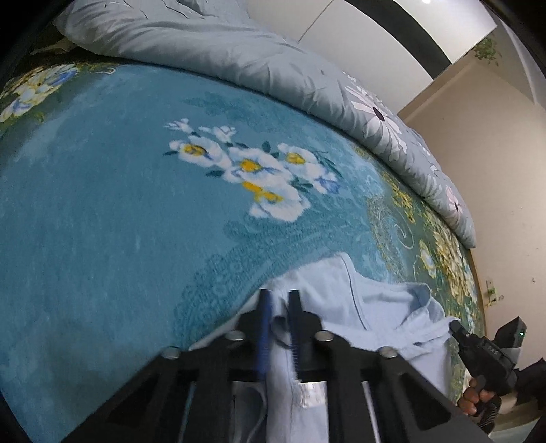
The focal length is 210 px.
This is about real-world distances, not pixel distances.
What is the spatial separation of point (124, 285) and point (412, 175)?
1.894ft

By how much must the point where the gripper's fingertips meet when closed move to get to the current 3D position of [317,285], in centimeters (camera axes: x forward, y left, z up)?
(3.6, -3.4, -0.3)

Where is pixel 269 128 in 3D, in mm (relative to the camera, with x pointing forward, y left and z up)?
(268, 9, 157)

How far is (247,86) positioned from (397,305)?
41.2cm

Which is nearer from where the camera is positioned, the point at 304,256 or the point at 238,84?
the point at 304,256

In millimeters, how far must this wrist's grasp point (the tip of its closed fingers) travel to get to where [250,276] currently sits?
37

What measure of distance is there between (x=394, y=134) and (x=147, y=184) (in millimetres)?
489

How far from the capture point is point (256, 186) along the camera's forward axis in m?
0.21

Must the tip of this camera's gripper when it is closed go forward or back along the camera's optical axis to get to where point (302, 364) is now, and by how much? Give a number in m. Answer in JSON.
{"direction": "back", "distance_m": 0.061}

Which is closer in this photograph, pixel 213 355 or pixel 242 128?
pixel 213 355

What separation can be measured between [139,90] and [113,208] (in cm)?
20.0

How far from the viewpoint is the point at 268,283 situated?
0.528 ft

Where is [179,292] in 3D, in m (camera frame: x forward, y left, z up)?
(0.130, 0.066, -0.037)

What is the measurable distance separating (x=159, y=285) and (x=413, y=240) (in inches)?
15.93

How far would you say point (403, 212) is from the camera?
36.5cm

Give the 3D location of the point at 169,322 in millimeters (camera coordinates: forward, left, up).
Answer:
(117, 70, -55)

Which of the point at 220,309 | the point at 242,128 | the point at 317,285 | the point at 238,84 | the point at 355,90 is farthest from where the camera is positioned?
the point at 355,90

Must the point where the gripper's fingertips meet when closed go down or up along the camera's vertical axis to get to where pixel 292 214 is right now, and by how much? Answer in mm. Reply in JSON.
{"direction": "up", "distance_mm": 60}

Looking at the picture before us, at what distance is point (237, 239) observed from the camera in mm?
171

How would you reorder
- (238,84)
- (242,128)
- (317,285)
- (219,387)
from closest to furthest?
(219,387) → (317,285) → (242,128) → (238,84)

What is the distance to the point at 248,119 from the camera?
25.8 centimetres

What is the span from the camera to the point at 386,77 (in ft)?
3.34

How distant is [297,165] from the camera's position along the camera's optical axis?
25.6cm

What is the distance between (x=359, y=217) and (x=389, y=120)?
33.3 centimetres

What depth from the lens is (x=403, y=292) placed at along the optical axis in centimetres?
22.8

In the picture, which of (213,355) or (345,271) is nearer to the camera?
(213,355)

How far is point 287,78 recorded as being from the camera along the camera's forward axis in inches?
11.25
